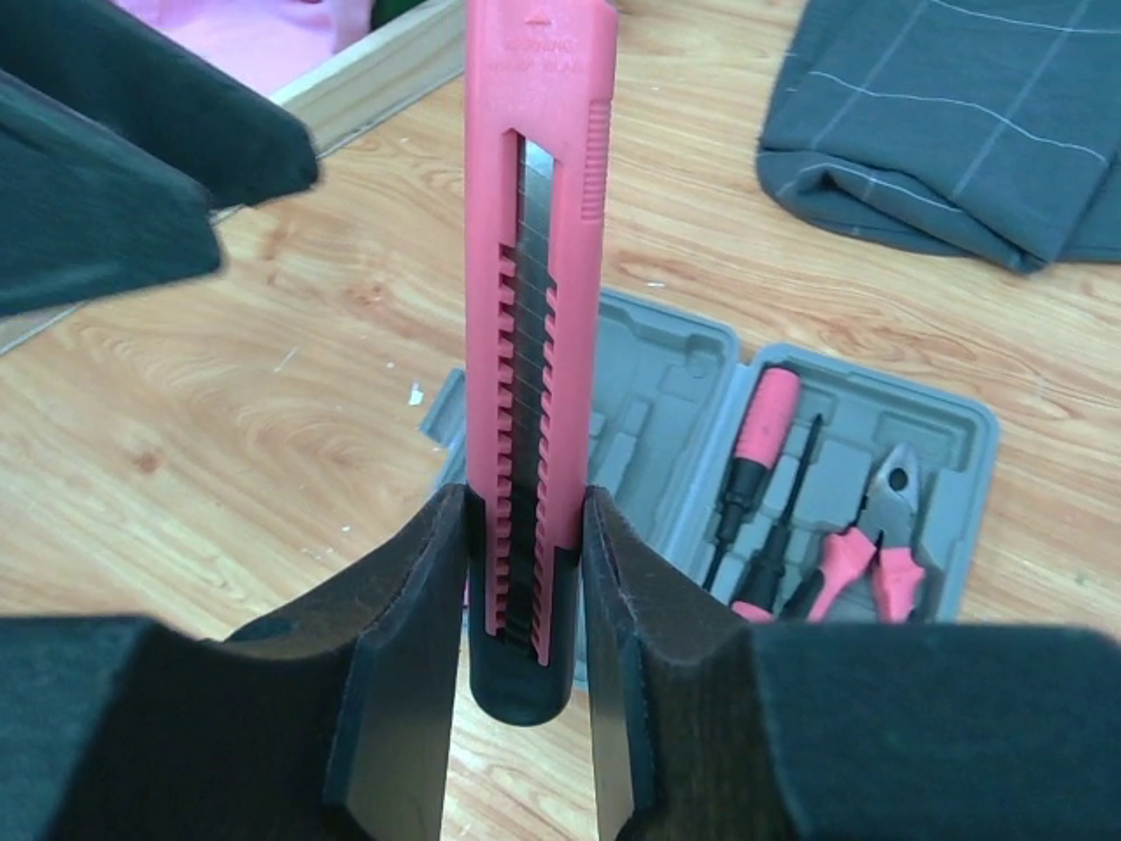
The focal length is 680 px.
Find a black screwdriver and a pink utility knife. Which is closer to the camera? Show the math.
Black screwdriver: pixel (757, 591), depth ≈ 31.7 cm
Pink utility knife: pixel (538, 53), depth ≈ 9.8 cm
Comparison: 9.8 < 31.7
Answer: pink utility knife
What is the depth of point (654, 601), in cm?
8.5
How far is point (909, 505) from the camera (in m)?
0.32
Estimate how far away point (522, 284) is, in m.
0.12
